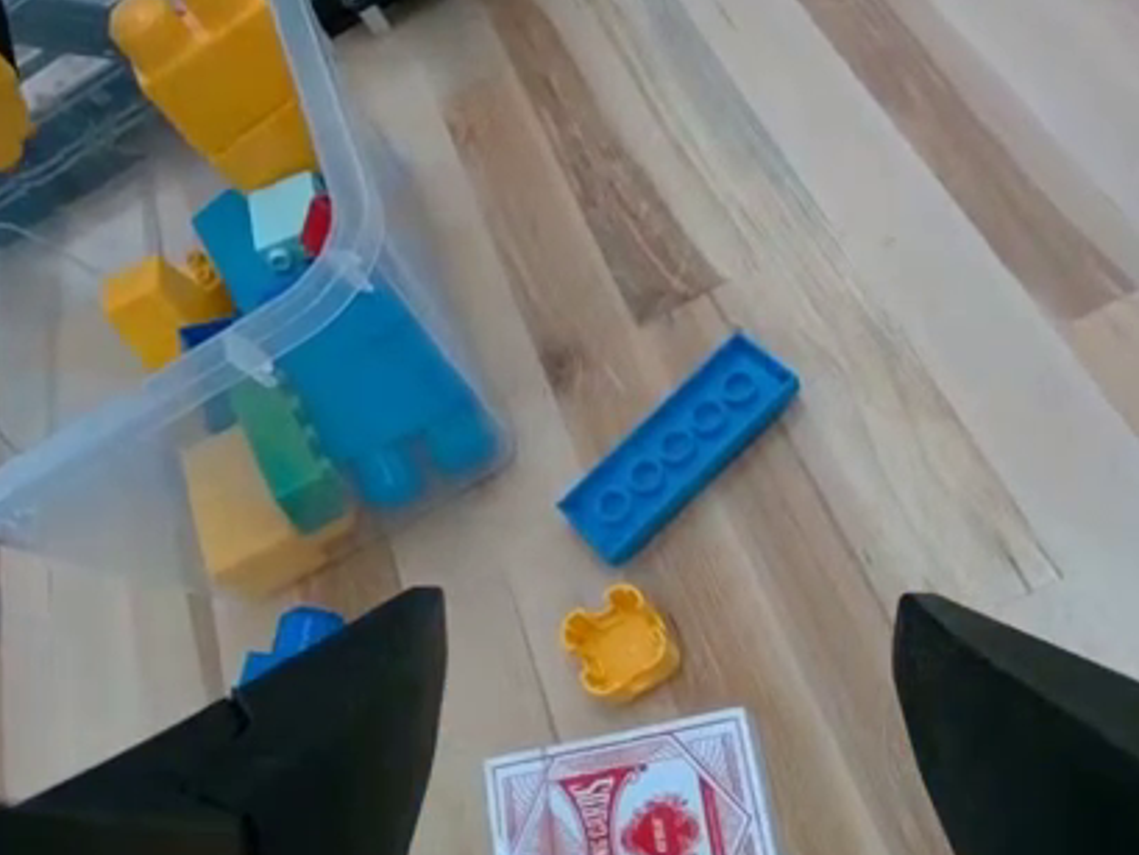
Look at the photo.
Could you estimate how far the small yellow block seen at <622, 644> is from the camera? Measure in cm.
31.7 cm.
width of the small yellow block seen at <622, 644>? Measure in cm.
3.2 cm.
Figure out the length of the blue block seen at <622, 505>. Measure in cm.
9.7 cm.
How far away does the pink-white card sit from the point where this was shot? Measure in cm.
28.5 cm.
